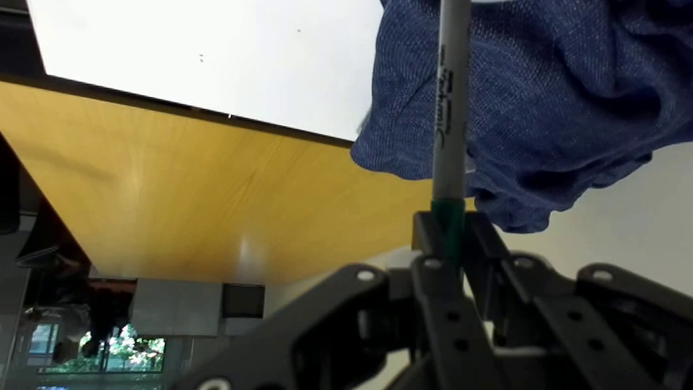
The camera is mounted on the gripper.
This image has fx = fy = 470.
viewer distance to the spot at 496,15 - 342 millimetres.
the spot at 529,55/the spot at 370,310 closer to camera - The spot at 370,310.
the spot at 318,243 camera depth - 1487 millimetres.
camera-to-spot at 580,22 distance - 326 millimetres.
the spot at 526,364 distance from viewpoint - 92 millimetres.
